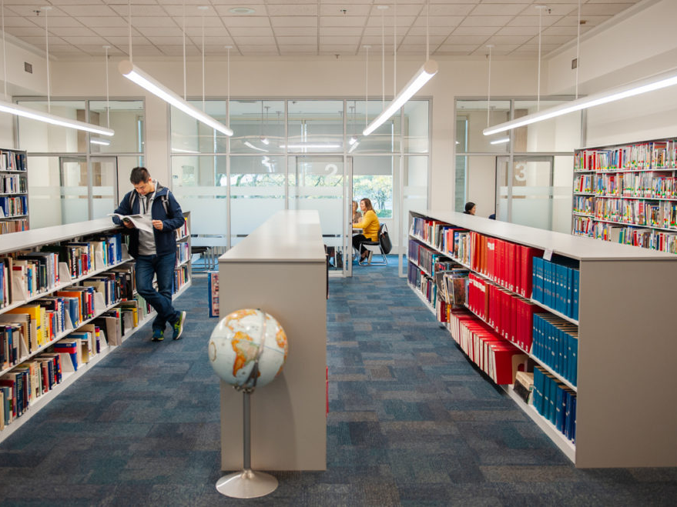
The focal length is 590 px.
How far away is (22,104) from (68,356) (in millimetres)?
7387

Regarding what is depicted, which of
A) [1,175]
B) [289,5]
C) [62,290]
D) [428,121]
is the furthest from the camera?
[428,121]

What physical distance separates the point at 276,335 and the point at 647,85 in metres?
4.06

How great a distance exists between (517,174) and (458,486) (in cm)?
828

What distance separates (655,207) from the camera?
707 centimetres

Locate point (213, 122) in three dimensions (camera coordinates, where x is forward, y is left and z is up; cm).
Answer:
(825, 175, 184)

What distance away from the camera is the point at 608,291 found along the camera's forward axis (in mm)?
3097

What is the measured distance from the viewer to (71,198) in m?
10.3

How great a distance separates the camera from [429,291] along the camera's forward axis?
7.34 meters

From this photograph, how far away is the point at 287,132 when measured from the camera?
10239mm

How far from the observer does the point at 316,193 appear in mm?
10353

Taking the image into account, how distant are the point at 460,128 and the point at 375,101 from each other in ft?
5.14

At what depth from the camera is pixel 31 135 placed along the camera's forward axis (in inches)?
394

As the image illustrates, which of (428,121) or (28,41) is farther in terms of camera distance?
(428,121)

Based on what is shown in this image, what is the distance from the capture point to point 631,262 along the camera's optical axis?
3079 millimetres

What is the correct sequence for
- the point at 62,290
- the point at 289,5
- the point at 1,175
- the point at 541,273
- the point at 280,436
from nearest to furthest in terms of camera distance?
the point at 280,436
the point at 541,273
the point at 62,290
the point at 289,5
the point at 1,175

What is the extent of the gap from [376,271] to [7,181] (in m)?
6.12

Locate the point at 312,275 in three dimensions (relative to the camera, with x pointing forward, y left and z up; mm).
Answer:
(3021, 134, -114)

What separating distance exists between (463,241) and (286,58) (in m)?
5.71

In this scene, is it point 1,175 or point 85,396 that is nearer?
point 85,396

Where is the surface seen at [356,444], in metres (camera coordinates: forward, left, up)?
(3.47, -0.10, -1.12)

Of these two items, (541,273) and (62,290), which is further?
(62,290)

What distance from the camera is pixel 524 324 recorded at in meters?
3.94
